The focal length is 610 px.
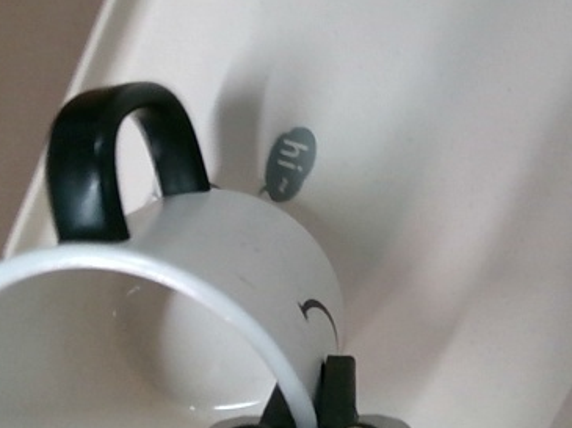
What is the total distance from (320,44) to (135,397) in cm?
13.2

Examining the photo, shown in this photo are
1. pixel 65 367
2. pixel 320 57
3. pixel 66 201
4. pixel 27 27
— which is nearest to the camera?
pixel 66 201

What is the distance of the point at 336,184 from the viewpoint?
0.215 meters

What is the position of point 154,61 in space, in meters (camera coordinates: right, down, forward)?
(-0.047, -0.056, 0.224)

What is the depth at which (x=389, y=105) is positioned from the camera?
20.6 cm

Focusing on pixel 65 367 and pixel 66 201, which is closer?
pixel 66 201

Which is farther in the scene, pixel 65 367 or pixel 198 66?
pixel 198 66

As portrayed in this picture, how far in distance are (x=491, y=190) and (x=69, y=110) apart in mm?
135

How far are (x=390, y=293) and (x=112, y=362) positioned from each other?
94 millimetres

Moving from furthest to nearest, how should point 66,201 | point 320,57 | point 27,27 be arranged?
point 27,27 → point 320,57 → point 66,201

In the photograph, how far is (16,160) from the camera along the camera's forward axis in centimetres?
24.5

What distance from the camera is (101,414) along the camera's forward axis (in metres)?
0.194

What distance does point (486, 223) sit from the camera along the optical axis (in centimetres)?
20.4

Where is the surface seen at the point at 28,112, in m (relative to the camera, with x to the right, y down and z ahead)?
(-0.097, -0.039, 0.241)

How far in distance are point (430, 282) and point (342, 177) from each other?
48mm

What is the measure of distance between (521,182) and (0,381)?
0.538ft

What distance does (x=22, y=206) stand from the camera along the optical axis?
24.6cm

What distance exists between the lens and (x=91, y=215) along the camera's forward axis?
13.3 cm

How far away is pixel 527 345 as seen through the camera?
0.207 m

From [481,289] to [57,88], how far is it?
0.173 metres

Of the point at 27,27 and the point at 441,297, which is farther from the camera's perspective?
the point at 27,27

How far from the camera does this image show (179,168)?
6.90 inches

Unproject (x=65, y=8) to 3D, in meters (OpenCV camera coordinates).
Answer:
(-0.082, -0.077, 0.231)
